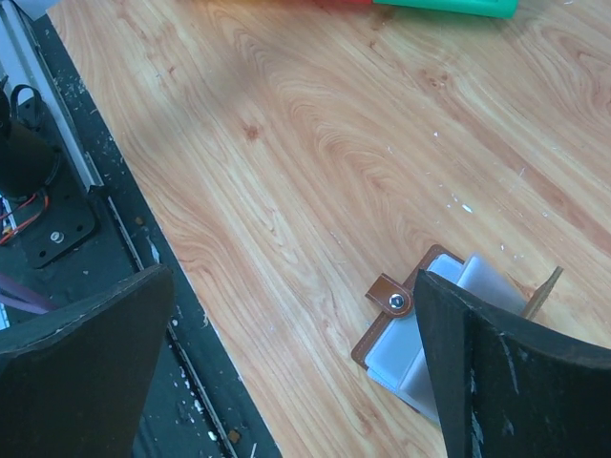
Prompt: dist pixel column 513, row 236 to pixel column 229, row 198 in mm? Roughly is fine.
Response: 227

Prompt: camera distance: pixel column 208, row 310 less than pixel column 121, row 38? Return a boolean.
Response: true

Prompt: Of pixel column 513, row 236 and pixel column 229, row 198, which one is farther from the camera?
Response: pixel column 229, row 198

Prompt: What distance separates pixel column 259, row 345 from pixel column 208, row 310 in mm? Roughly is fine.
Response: 51

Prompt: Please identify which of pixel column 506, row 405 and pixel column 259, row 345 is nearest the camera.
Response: pixel column 506, row 405

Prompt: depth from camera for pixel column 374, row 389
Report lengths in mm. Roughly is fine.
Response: 278

